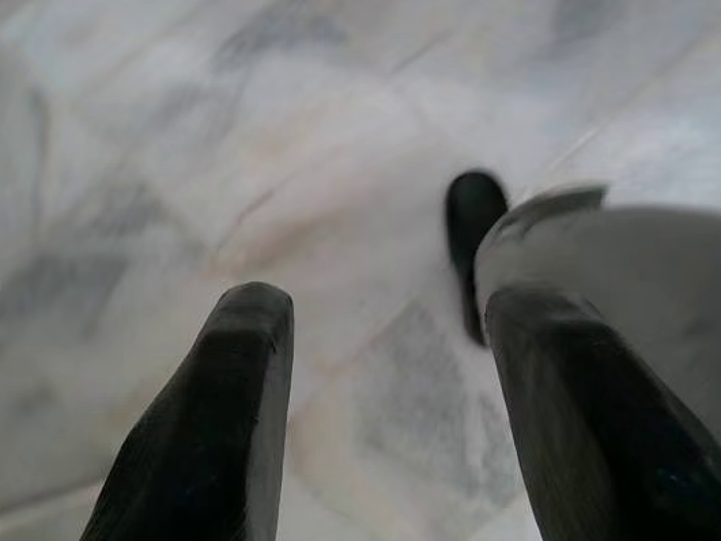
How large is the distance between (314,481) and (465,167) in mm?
398

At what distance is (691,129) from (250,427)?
65.1 cm

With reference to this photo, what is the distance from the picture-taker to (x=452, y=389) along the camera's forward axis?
62.4 cm

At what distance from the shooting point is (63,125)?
0.641m

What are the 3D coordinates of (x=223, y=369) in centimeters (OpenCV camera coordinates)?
(-1.7, 1.2, 6.8)

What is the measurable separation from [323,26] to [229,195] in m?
0.212

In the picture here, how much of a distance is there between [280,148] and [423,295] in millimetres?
228

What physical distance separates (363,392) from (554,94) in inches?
15.17

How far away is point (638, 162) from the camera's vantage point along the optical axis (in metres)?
0.586

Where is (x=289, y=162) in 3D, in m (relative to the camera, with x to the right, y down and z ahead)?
(-0.079, -0.121, 0.619)

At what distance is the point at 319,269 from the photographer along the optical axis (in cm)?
62.7

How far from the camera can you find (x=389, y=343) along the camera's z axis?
2.055 ft

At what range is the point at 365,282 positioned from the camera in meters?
0.624

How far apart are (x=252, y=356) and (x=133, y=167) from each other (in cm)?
63.2

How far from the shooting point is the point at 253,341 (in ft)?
0.242

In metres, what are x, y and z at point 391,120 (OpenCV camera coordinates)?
(0.034, -0.164, 0.605)

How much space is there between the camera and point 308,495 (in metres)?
0.651

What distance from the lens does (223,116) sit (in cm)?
62.2
